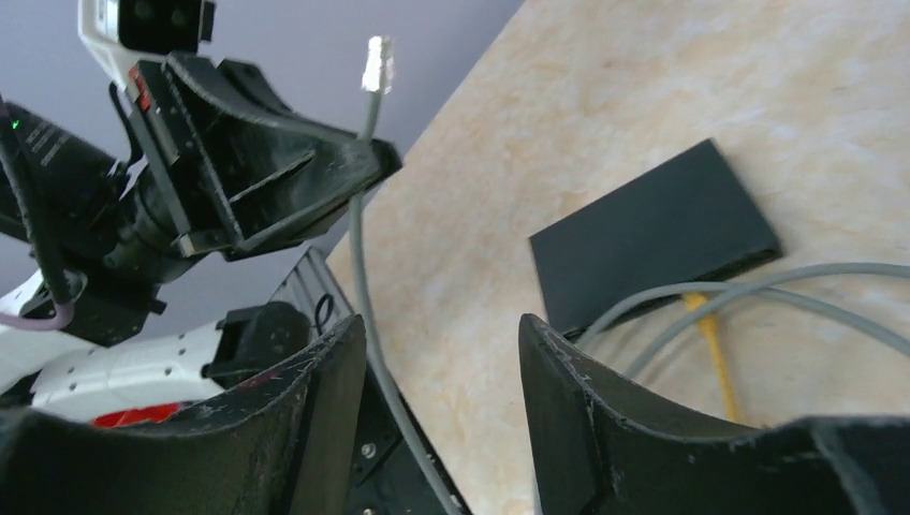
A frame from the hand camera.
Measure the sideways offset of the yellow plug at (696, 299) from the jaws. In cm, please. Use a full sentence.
The arm's lateral step to align the jaws with the yellow plug at (696, 299) is 16 centimetres to the right.
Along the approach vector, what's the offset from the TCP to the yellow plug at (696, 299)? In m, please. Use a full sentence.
The axial distance from the jaws to the yellow plug at (696, 299) is 0.09 metres.
